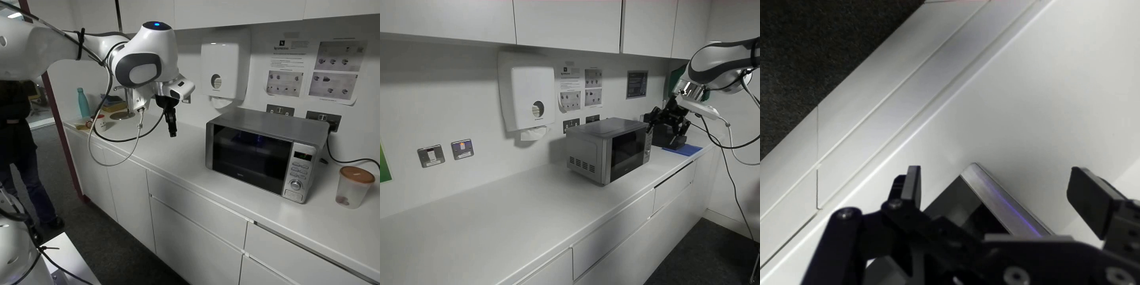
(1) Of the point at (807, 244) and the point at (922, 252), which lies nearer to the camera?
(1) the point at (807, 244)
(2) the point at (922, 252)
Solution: (2)
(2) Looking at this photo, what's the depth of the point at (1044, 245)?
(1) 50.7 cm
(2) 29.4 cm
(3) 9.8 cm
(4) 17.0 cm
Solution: (3)
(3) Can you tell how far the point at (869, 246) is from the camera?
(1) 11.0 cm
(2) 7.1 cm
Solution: (1)
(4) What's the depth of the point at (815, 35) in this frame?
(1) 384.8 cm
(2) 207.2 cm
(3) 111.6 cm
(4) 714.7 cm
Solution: (3)
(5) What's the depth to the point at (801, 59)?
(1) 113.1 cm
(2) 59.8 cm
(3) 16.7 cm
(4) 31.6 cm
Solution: (1)
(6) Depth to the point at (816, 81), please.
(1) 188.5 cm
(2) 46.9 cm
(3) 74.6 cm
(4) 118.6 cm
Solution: (4)
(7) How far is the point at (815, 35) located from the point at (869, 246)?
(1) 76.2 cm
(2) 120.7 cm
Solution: (2)
